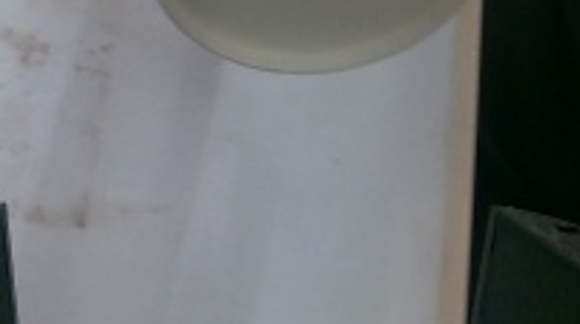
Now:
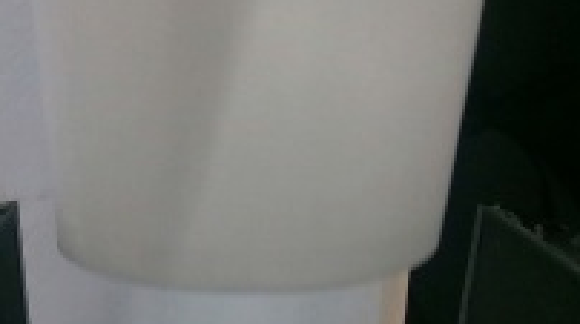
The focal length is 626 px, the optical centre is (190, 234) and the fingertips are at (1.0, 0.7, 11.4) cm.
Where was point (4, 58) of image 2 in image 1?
[137, 107]
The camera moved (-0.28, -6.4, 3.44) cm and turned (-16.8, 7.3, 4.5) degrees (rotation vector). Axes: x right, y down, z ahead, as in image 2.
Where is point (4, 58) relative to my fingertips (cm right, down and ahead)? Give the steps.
Same point in image 1: (137, 107)
Lens distortion: small
Corrected for the turn = (137, 107) rotated by (16.8, -7.3, -4.5) degrees = (25, -99)
Disparity in y = -99 − 58 = -157 px
Pixels from centre = -99 − 234 = -333 px
Depth = (focal length × move down − pixels from centre × move ahead) / disparity = (626 × (-6.4) − (-333) × 3.44) / (-157) = (-4006.4 − (-1145.52)) / (-157) = -2860.88 / (-157) = 18.2 cm
Right of the camera = (x − centre x) × depth / focal length = (4 − 190) × 18.2 / 626 = -5.4 cm
Down from the camera = (y − centre y) × depth / focal length = (58 − 234) × 18.2 / 626 = -5.1 cm
From the fingertips = (right, down, depth) − fingertips = (-5.4, -5.1, 18.2) − (1.0, 0.7, 11.4) = (-6.4, -5.8, 6.8) cm
Between the fingers? no
